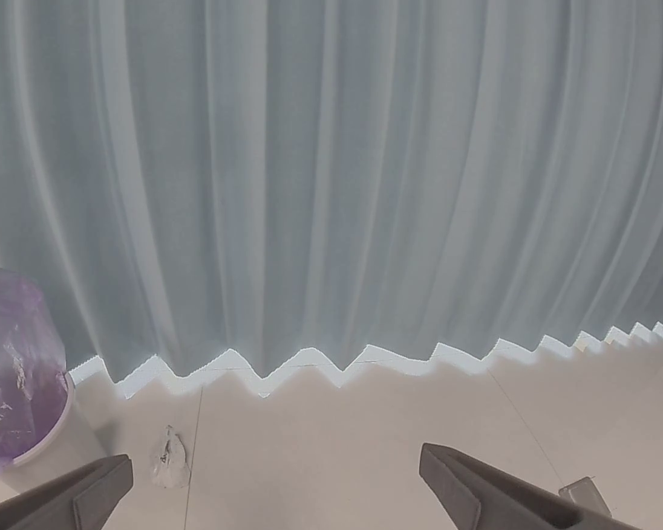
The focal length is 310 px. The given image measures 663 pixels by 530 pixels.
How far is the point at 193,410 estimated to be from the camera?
628 millimetres

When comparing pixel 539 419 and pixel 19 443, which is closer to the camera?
pixel 19 443

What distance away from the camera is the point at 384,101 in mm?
483

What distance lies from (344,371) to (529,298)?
20.60 inches

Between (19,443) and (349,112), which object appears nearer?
(19,443)

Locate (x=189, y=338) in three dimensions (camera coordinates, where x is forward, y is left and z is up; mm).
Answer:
(631, 313, -158)

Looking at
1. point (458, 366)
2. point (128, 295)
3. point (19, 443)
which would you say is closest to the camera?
point (19, 443)

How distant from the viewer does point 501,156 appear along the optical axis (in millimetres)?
568

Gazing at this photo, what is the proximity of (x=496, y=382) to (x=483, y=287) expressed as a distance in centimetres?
30.2

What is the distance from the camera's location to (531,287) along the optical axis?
0.737m

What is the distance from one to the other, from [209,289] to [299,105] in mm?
399

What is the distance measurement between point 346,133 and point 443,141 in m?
0.178

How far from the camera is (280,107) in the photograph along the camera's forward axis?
0.476 metres

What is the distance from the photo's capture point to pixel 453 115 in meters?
0.526

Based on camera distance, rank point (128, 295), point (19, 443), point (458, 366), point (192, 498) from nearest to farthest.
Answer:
point (19, 443) < point (192, 498) < point (128, 295) < point (458, 366)

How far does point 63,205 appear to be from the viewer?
0.437 metres

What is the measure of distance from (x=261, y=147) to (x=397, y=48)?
0.270m

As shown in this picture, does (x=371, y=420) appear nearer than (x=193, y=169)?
No

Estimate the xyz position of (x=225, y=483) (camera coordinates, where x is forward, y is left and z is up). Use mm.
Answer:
(487, 194, -415)

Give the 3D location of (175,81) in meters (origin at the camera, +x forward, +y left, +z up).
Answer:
(0.431, 0.238, 0.303)

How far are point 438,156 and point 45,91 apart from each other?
2.261ft

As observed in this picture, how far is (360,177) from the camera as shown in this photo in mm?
553

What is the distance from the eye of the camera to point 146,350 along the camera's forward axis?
687 millimetres
